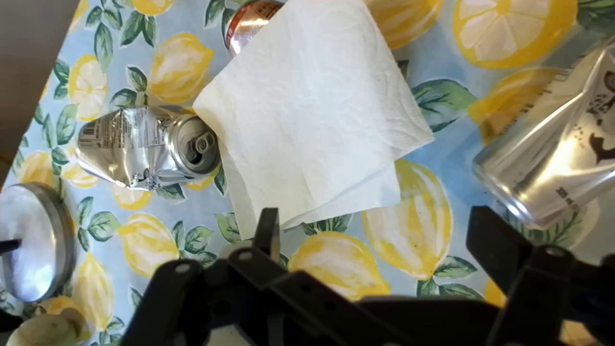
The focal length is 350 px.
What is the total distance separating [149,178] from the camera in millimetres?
343

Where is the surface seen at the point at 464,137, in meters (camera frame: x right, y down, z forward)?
(0.109, -0.027, 0.248)

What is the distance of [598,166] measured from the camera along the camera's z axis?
177mm

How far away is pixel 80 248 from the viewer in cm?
44.2

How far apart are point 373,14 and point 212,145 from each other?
0.177 m

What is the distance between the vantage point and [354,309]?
8.3 centimetres

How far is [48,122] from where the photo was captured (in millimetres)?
459

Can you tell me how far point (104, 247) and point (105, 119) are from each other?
16.2cm

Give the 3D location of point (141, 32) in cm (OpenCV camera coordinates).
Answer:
(-18.3, -15.5, 38.2)

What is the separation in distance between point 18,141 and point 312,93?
1.779 meters

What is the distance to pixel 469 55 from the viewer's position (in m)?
0.245

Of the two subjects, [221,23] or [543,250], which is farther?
[221,23]

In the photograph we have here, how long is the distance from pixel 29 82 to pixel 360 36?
1.656 meters

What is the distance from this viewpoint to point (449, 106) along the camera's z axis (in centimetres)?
25.2

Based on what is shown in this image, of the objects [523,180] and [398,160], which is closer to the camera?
[523,180]

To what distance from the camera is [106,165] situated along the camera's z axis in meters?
0.355

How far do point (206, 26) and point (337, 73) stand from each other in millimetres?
190

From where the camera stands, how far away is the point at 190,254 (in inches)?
14.42

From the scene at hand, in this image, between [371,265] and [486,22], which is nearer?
[486,22]

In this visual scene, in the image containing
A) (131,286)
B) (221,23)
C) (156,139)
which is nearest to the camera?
(156,139)

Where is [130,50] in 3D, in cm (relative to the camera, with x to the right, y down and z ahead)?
(-19.8, -13.9, 39.0)

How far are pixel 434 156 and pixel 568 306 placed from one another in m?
0.177

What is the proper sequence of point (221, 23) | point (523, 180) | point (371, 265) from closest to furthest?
point (523, 180), point (371, 265), point (221, 23)
